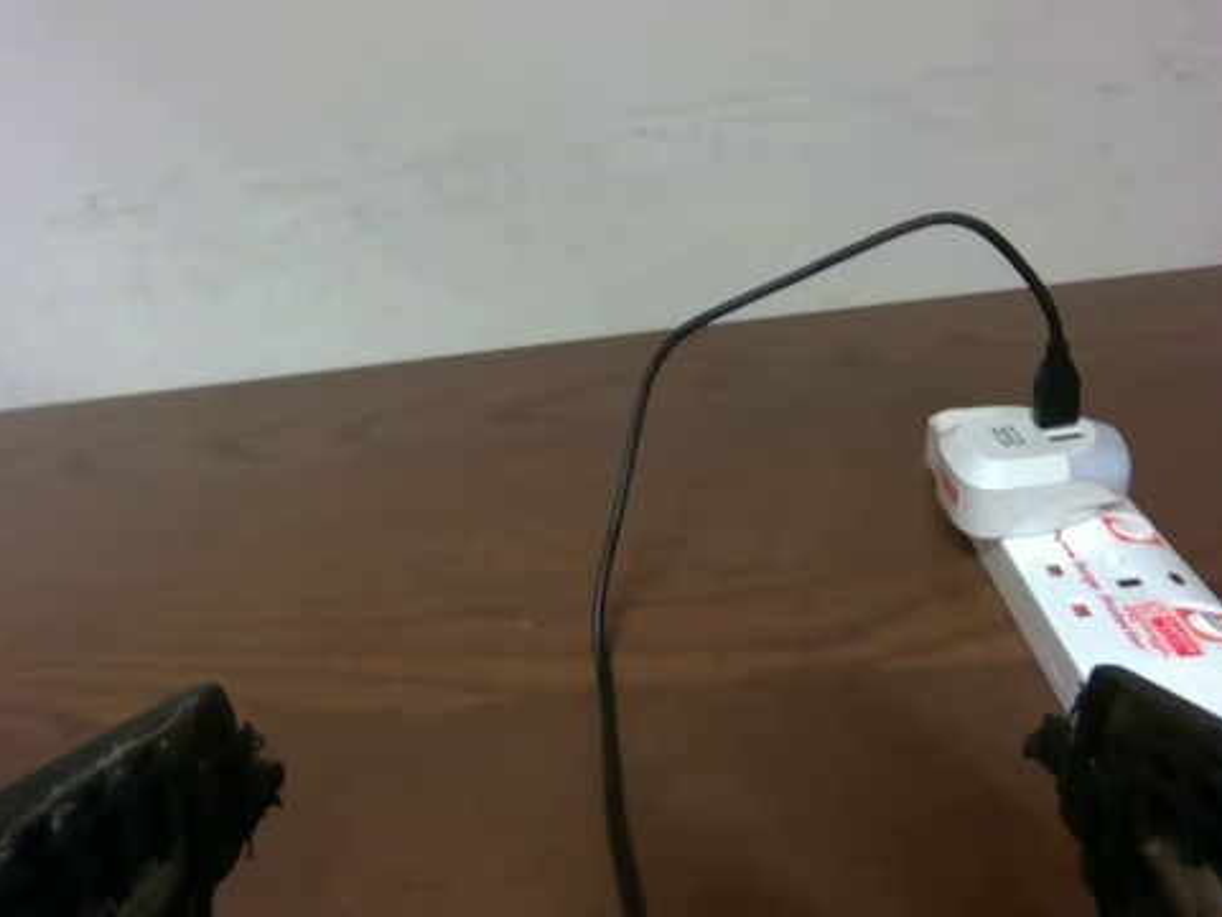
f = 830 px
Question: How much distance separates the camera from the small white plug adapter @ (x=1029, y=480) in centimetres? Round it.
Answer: 32

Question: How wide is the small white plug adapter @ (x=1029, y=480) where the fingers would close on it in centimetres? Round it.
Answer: 5

